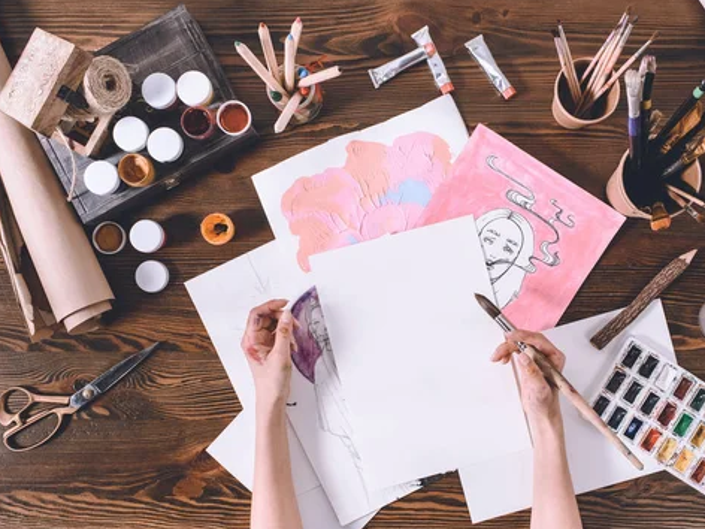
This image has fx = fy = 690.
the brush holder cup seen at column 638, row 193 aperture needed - 11.2 centimeters
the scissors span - 22.1 centimeters
